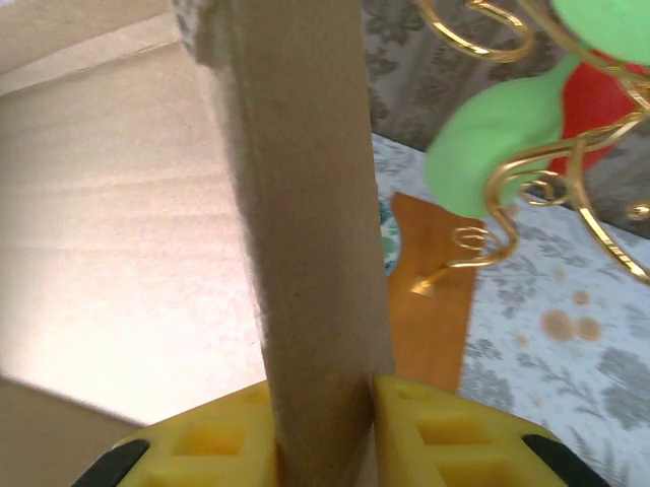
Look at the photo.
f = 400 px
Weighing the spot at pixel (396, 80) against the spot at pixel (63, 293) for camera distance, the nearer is the spot at pixel (63, 293).
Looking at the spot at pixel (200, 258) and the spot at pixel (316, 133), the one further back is the spot at pixel (200, 258).
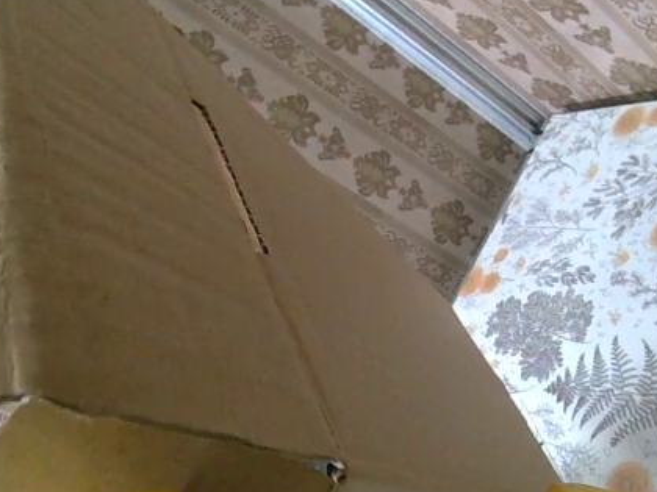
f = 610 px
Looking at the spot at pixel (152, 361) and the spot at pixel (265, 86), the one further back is the spot at pixel (265, 86).
